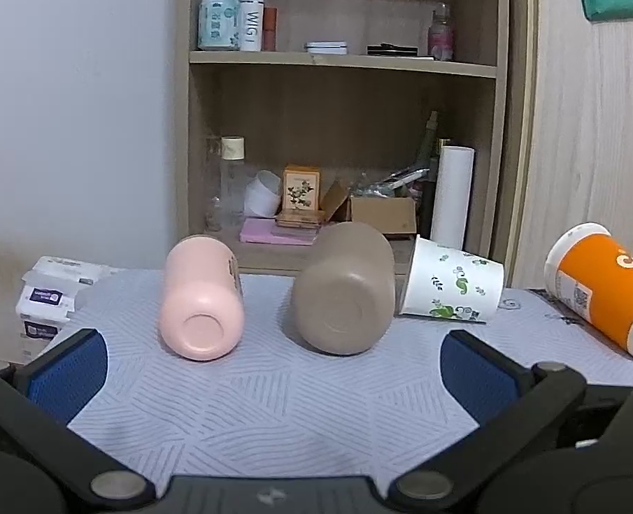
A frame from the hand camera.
From where this photo was taken, how far away is the taupe matte tumbler in cm?
36.1 cm.
Locate the pale lilac patterned cloth and estimate the distance from the camera (cm).
<262, 410>, 31.1 cm
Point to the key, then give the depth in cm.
No key in view.
